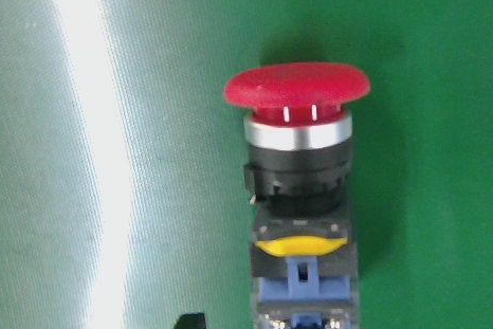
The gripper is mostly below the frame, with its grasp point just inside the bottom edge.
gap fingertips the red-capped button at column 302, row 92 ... 8.0 cm.
